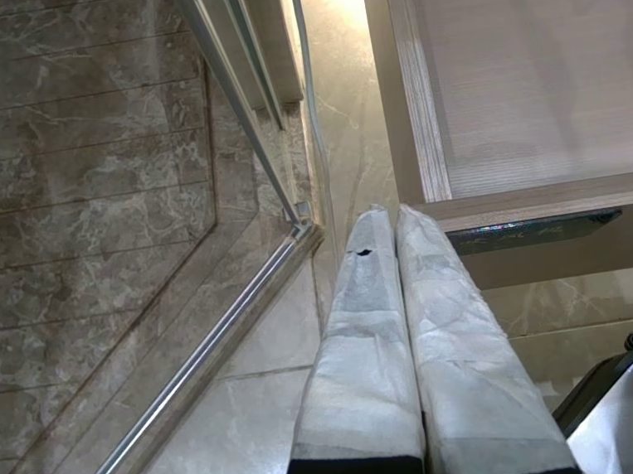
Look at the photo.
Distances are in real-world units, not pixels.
How far does point column 255, row 448 sit from point column 146, row 287? No need to be exact. Write numbers in words.

twenty-four centimetres

does point column 615, row 409 exceed 20 centimetres in distance from the camera

yes

Need depth of point column 67, row 282 from the camera. No need to be exact. Write numbers in words.

seventy centimetres

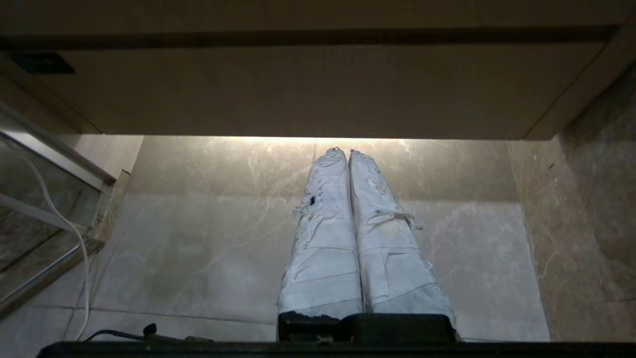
How far does point column 474, row 150 sit from point column 150, row 259? No need to be exact. Write numbers in words.

ninety-five centimetres

does point column 350, row 92 exceed 100 centimetres in distance from the camera

no

Need depth of point column 227, row 209 from the camera. No need to be exact. Write numbers in words.

ninety centimetres

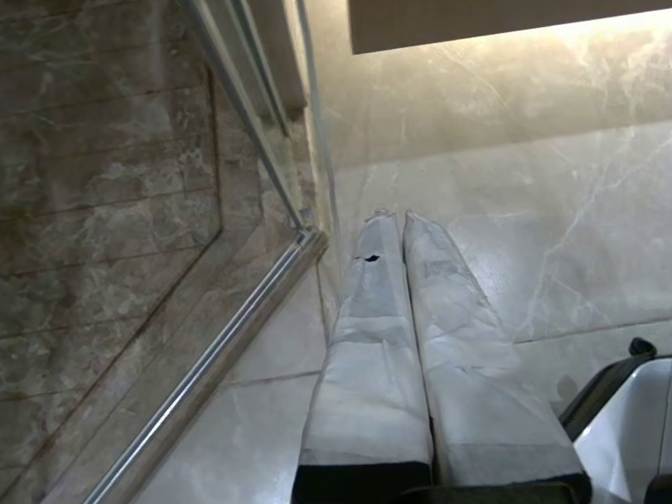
How far does point column 209, row 376 sit from point column 214, row 448? No need to be exact. Write numbers in words.

nine centimetres

does point column 293, row 317 exceed 100 centimetres in distance from the camera

no

Need depth of point column 88, row 302 from the camera. No need to be exact. Write numbers in words.

sixty-nine centimetres

